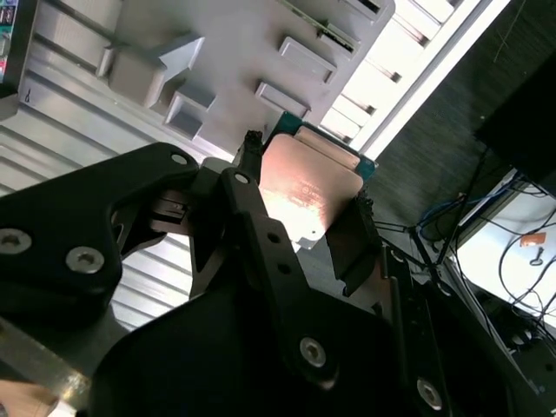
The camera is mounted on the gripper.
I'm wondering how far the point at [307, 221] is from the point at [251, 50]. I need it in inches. 9.5 in
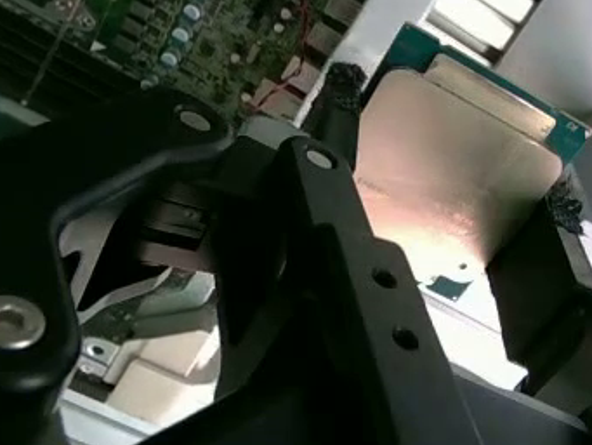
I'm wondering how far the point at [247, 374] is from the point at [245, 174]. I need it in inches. 1.3 in
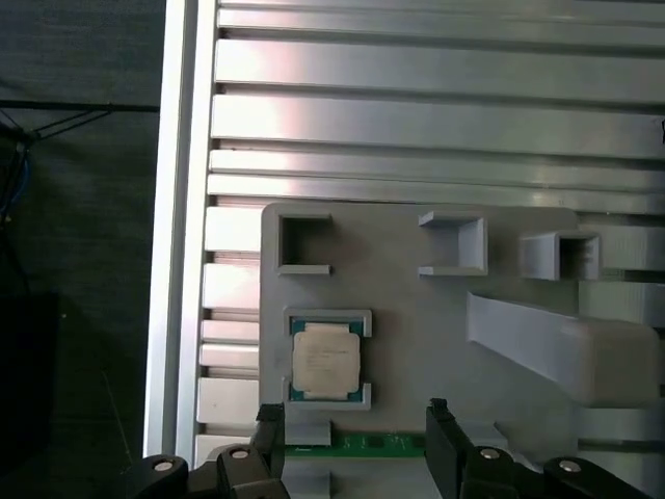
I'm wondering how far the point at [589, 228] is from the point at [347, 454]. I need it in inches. 8.9 in
